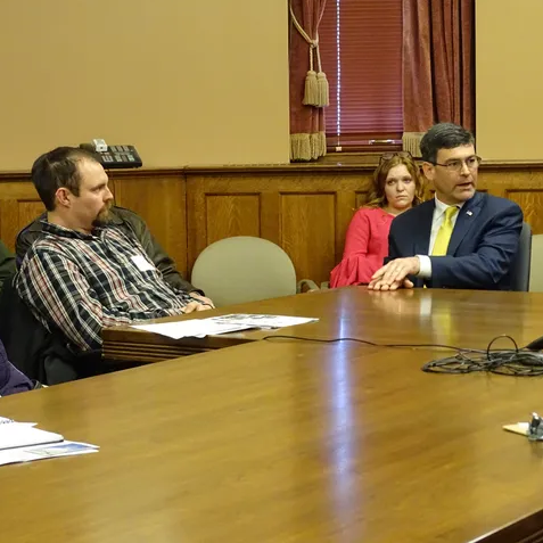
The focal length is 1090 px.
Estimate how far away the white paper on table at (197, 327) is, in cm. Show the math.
Edge pixels: (131, 326), (249, 328)
Actual size ≈ 32.6 cm
Size in the image = sqrt((249 - 131)^2 + (328 - 326)^2) = 118 px
Distance from the camera = focal length * actual size / size in the image = 1090 * 32.6 / 118 = 301.1 cm
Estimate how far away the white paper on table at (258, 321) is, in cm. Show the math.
Edge pixels: (212, 317), (315, 321)
Actual size ≈ 29.7 cm
Size in the image = sqrt((315 - 212)^2 + (321 - 317)^2) = 103 px
Distance from the camera = focal length * actual size / size in the image = 1090 * 29.7 / 103 = 314.3 cm
